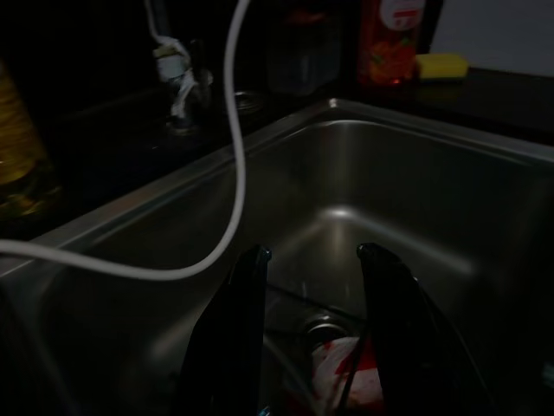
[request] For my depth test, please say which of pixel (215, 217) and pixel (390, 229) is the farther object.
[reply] pixel (390, 229)
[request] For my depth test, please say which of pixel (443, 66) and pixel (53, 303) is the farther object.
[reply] pixel (443, 66)
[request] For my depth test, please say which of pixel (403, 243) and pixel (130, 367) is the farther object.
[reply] pixel (403, 243)
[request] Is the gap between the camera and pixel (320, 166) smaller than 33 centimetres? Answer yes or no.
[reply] No
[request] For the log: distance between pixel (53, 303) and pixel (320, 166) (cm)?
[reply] 39.7
